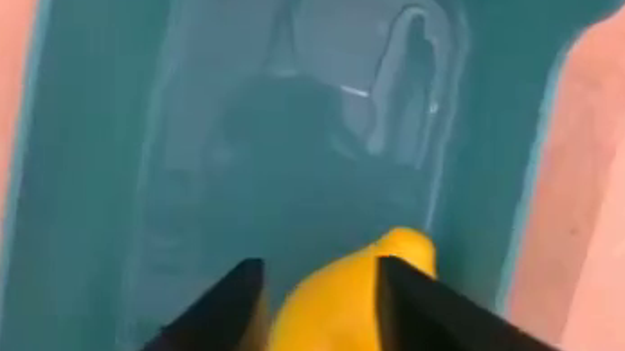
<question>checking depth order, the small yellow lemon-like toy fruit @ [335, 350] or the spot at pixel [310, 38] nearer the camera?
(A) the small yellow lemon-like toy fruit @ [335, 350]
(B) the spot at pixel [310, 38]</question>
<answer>A</answer>
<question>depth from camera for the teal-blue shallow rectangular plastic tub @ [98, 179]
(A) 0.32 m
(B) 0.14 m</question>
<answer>B</answer>
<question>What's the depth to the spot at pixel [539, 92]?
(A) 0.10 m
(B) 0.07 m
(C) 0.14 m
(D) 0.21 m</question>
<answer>C</answer>
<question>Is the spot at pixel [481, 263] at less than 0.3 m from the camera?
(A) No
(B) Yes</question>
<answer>B</answer>
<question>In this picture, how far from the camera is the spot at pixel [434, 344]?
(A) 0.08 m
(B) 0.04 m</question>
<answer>A</answer>
